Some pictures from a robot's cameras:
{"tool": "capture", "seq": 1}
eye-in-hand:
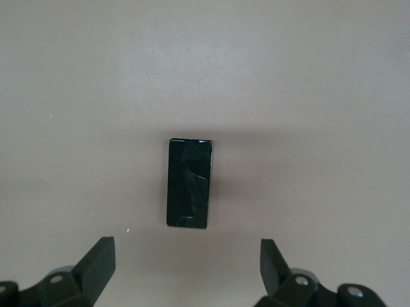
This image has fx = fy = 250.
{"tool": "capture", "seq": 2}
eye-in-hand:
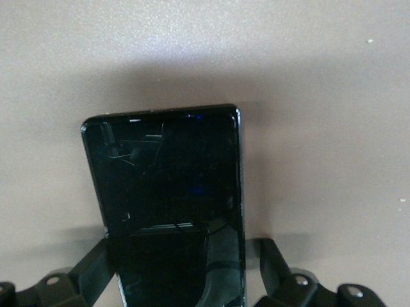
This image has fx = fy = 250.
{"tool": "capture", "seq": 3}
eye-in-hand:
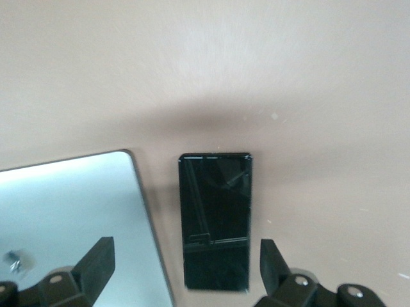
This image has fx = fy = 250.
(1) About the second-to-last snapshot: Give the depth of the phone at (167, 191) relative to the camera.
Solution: roughly 0.118 m
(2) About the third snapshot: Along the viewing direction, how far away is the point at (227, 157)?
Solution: roughly 0.233 m
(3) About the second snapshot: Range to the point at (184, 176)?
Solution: roughly 0.116 m
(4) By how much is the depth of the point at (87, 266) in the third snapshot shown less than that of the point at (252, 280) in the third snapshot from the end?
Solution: 0.359 m
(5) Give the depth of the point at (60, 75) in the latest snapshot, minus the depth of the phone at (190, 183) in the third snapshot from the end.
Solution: -0.190 m
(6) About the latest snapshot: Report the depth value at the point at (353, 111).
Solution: roughly 0.224 m
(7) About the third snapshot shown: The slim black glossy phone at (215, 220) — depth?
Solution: roughly 0.249 m
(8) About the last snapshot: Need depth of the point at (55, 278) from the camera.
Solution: roughly 0.106 m
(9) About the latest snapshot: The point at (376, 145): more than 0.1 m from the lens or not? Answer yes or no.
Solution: yes
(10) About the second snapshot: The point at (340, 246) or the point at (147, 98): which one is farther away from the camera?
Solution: the point at (340, 246)
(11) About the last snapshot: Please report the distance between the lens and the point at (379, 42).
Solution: roughly 0.208 m
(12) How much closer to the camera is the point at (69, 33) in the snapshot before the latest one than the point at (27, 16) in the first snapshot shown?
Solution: 0.265 m
